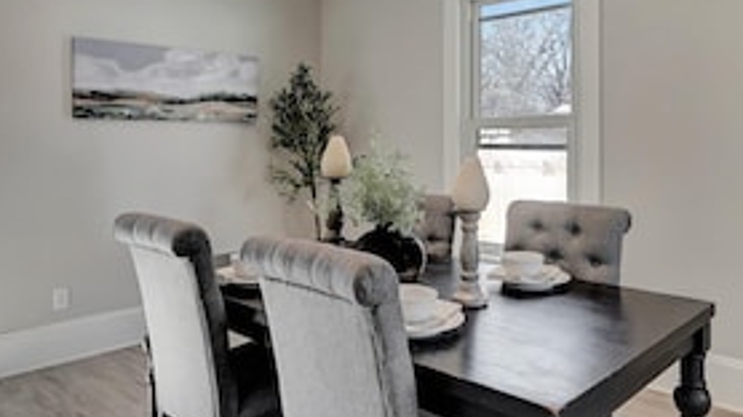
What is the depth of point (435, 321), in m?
1.613
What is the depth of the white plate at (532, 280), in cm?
209.0
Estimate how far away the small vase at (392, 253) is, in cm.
209.4
